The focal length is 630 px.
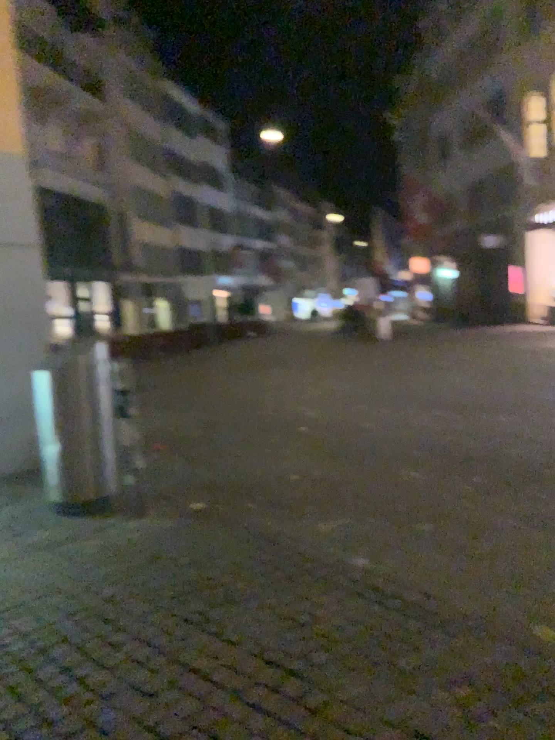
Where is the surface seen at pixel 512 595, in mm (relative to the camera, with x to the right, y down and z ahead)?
(1117, 1108, 2965)

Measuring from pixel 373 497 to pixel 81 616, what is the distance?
216 cm

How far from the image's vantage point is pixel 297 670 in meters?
2.51

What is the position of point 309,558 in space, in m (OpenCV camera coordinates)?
(0.19, 1.11, 3.55)

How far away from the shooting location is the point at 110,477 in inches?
184

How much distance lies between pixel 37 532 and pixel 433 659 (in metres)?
2.88

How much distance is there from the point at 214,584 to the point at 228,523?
2.83ft

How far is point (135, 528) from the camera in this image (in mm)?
4156

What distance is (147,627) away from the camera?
115 inches

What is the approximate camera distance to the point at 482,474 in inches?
187

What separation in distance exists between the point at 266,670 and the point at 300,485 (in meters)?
2.32

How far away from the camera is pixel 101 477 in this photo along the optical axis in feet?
15.2

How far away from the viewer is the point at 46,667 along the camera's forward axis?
268 cm

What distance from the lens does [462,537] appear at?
3641mm

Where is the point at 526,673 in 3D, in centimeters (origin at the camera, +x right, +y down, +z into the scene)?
(96, 119, 239)

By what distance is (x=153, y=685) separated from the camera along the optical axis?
249cm
